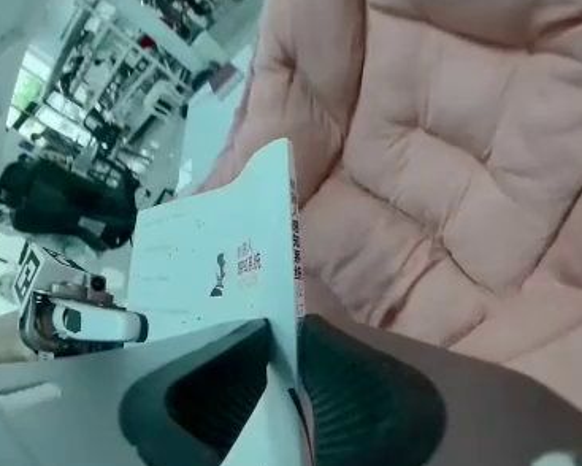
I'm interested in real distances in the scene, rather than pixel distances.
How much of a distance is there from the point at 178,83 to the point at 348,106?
3.693 metres

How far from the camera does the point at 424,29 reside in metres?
0.195

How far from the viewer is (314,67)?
0.314m

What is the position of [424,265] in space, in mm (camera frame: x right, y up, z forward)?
(200, -52, 335)

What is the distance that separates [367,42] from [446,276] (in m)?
0.350

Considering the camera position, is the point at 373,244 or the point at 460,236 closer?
the point at 460,236

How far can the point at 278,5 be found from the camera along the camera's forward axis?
26.1 centimetres

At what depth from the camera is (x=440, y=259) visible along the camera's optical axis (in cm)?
32.5

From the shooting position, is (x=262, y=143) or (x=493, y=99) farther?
(x=262, y=143)

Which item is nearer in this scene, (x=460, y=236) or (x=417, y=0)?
(x=417, y=0)

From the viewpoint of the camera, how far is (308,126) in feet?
1.232

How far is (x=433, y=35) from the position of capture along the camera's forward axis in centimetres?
19.1

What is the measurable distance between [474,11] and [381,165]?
0.242 metres

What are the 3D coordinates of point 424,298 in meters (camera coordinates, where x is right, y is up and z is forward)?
(0.195, -0.100, 0.325)

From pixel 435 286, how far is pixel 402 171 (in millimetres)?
175

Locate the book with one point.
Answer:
[206, 248]

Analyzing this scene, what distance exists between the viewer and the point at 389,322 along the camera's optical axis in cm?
36.3

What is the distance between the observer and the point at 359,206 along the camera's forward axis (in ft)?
1.321
